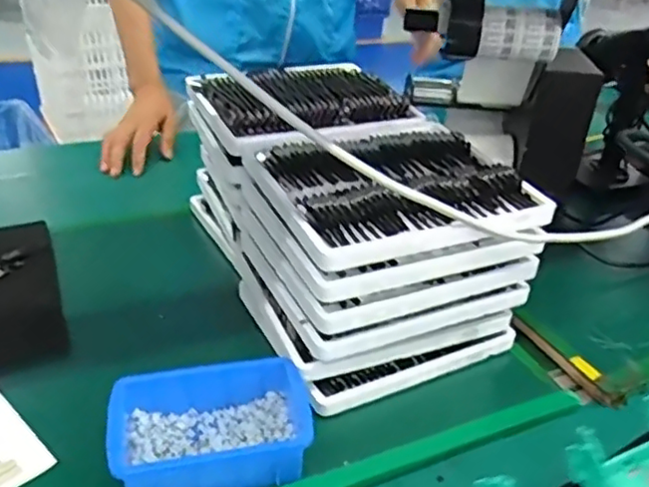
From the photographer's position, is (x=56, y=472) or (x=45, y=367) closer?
(x=56, y=472)

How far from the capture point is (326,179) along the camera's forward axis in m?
0.574

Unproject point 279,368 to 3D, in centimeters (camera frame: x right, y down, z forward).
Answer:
(-3.8, 10.6, 53.3)

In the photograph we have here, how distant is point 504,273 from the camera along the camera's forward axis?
1.877 ft

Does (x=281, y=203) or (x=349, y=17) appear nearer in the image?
(x=281, y=203)

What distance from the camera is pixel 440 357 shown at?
58.9cm

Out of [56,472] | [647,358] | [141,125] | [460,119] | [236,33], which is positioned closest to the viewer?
[56,472]

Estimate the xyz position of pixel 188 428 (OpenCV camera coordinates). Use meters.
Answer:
(-0.113, 0.154, 0.527)

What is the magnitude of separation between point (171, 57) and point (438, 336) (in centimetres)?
82.8

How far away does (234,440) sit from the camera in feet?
1.676

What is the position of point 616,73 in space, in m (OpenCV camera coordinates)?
(0.434, -0.252, 0.928)

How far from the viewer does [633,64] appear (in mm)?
896

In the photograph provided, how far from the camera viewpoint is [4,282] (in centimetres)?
68.3

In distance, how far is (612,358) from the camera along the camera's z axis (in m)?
0.640

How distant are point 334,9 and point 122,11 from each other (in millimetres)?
374

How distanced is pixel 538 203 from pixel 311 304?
0.225 metres

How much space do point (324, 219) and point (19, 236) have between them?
44.4cm

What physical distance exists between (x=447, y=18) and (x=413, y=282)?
11.95 inches

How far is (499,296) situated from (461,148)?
0.513 ft

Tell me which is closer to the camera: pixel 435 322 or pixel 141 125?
pixel 435 322

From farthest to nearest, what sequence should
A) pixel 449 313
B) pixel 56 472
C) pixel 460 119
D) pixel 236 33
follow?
pixel 236 33, pixel 460 119, pixel 449 313, pixel 56 472

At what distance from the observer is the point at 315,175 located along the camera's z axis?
575 mm

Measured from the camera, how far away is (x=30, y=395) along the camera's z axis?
562mm
